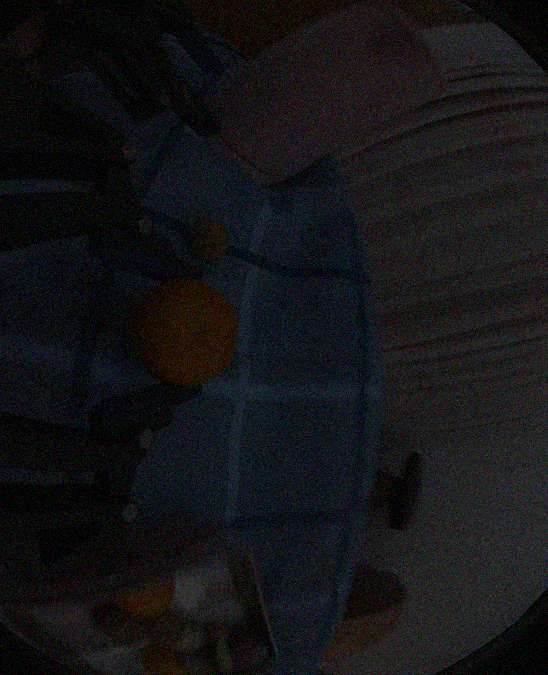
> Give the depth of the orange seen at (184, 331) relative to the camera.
approximately 92 millimeters
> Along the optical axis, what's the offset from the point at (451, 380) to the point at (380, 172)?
approximately -522 millimeters
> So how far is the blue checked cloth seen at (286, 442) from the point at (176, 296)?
approximately 136 millimeters
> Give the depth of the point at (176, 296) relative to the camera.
approximately 93 millimeters
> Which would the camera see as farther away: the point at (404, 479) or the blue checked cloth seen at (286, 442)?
the point at (404, 479)
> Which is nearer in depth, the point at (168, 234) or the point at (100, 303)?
the point at (100, 303)
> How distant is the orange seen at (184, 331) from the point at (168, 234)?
approximately 92 millimeters
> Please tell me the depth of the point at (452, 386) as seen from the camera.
approximately 1263 millimeters
